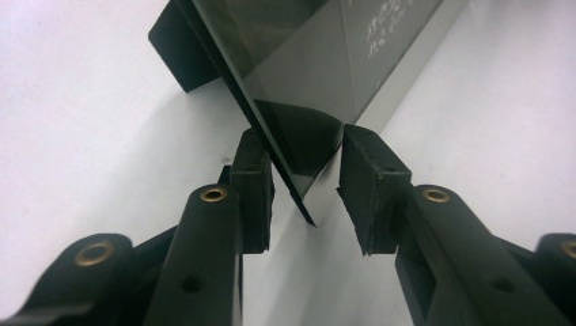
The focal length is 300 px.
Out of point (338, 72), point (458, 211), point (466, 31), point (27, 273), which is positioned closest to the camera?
point (458, 211)

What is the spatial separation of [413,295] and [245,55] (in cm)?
6.5

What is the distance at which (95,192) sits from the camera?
136 mm

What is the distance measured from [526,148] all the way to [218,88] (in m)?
0.148

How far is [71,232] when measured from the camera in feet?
0.422

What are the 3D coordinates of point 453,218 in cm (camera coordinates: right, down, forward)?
(3.6, 1.2, 6.3)

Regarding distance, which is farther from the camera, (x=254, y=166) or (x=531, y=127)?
(x=531, y=127)

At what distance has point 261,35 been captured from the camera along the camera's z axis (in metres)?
0.065

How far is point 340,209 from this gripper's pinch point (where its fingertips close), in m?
0.020

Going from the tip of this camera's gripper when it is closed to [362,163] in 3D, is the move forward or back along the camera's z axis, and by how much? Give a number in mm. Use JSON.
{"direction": "back", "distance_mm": 30}

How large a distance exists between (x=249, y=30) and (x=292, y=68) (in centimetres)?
1.7

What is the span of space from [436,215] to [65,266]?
0.244 feet

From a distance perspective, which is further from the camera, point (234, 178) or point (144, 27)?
point (144, 27)

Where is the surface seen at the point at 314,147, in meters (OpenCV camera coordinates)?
(0.009, -0.005, 0.094)

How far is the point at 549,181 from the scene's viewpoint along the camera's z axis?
0.122m

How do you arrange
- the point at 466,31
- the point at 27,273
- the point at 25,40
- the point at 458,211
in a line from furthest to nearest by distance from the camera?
the point at 25,40, the point at 466,31, the point at 27,273, the point at 458,211

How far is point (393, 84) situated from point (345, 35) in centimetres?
4.6

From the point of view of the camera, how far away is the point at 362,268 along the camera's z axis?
0.375 feet

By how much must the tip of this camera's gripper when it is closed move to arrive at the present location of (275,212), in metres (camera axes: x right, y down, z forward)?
(-0.016, 0.015, 0.013)

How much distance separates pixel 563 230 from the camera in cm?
11.4

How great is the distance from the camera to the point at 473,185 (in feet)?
0.407

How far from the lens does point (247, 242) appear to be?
7.9 cm

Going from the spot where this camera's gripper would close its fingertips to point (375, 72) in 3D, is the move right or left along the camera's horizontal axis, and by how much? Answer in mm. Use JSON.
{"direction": "right", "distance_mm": 22}

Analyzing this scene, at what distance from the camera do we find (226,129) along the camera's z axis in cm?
14.4

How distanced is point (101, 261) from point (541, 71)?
0.195 meters

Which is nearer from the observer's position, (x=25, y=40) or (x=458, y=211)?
(x=458, y=211)

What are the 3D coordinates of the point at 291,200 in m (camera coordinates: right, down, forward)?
(0.002, 0.016, 0.127)
